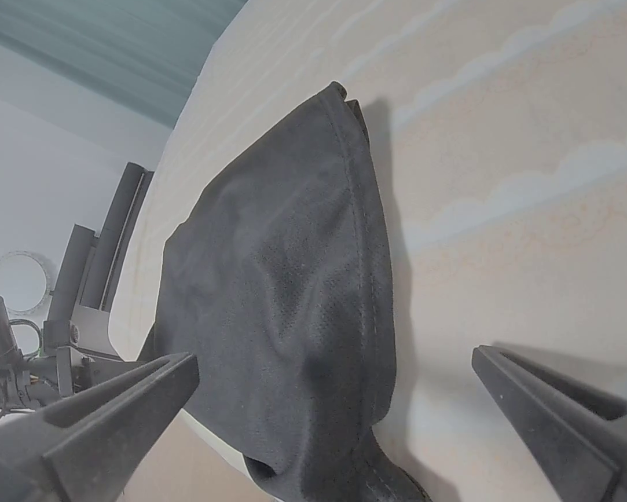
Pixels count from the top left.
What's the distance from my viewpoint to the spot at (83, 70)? 172.2 cm, roughly.
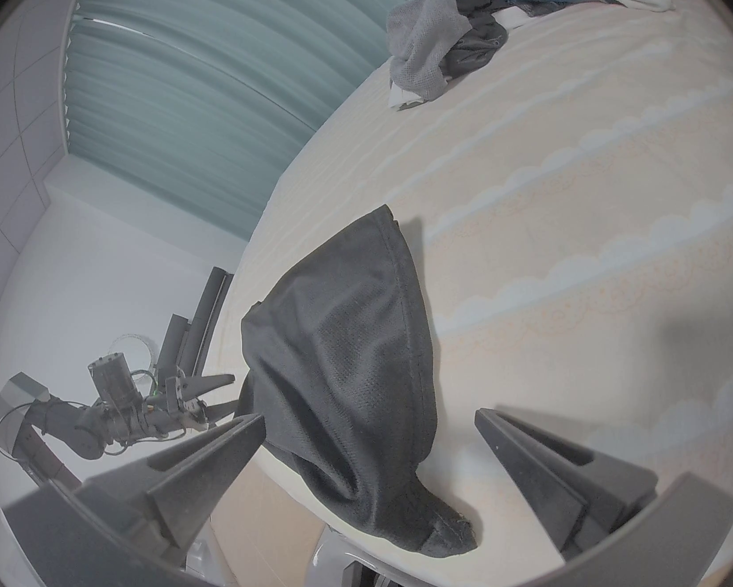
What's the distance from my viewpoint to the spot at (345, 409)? 12.6 cm, roughly.
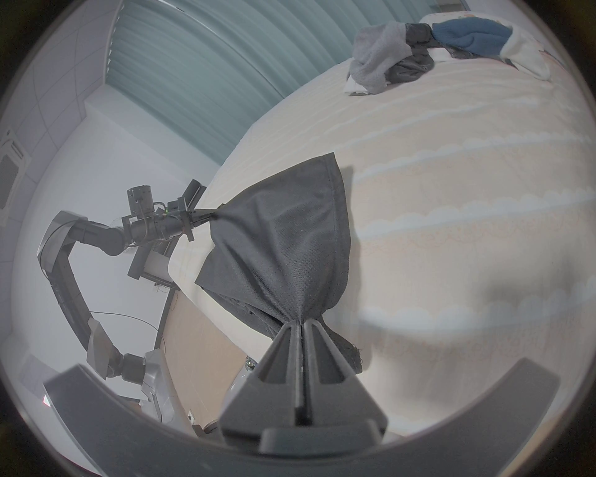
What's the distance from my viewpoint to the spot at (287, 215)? 18.0 cm, roughly.
